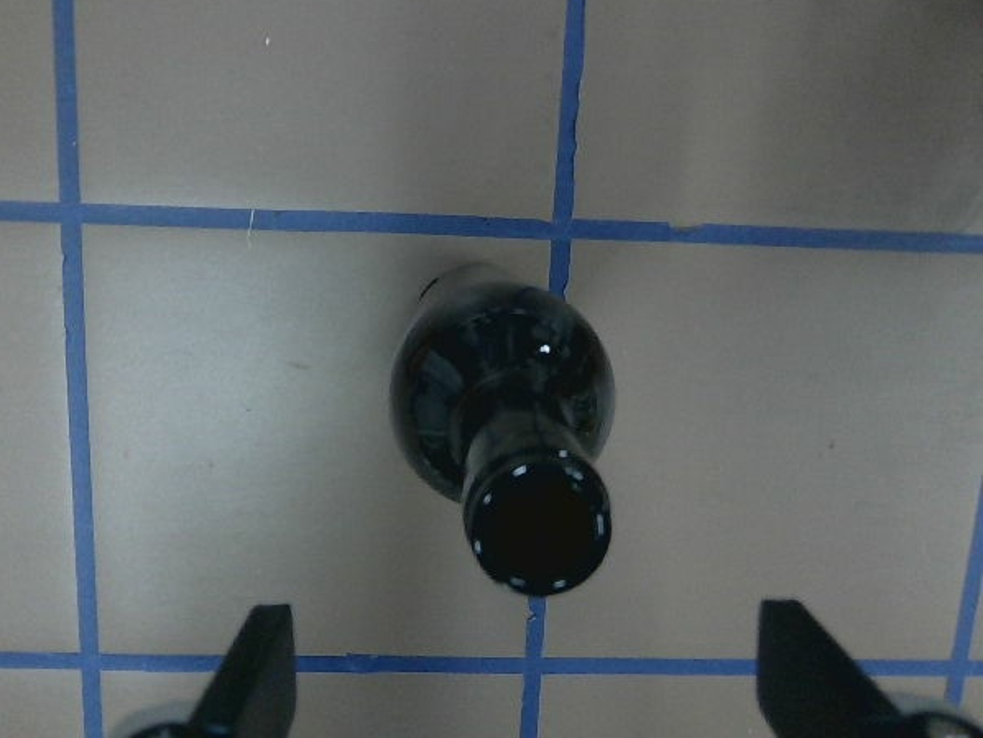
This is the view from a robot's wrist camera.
Could you work out the full three-part move from my fingertips to the bottle in m? No need to be exact.
0.00 m left / 0.04 m up / 0.05 m forward
